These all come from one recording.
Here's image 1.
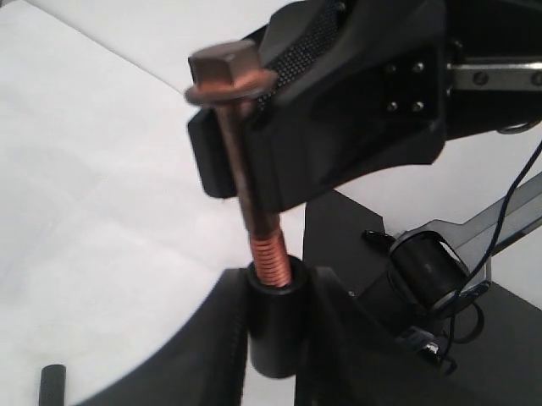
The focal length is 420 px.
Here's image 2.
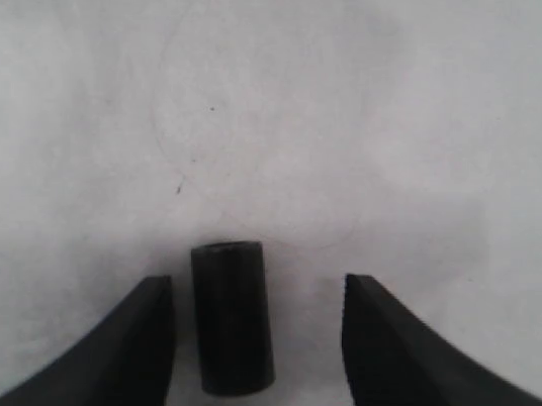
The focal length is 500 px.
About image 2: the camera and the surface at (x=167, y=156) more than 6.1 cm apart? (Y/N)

Y.

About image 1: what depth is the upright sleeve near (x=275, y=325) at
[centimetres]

10.4 cm.

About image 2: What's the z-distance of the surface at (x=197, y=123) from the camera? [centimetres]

13.0 cm.

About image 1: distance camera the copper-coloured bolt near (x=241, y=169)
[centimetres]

8.8 cm.

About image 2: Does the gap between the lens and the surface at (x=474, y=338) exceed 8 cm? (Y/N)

Y.

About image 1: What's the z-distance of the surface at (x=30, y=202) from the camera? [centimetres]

44.2 cm.

